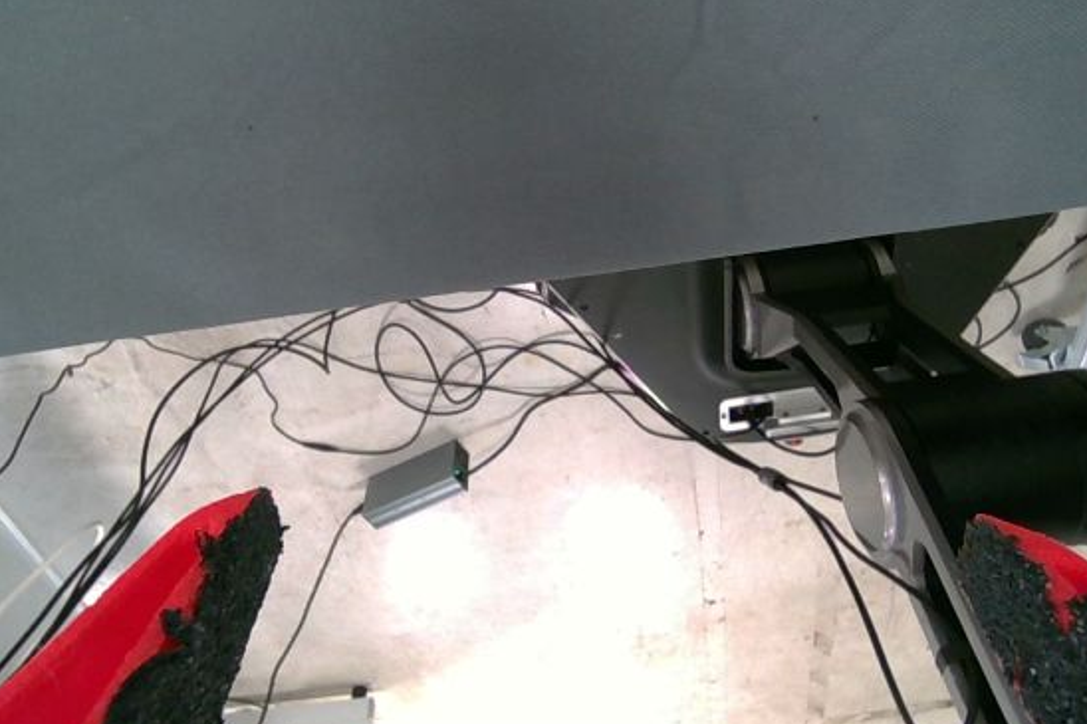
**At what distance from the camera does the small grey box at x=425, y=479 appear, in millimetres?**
It's 1391mm away.

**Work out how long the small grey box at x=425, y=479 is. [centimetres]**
21.2cm or so.

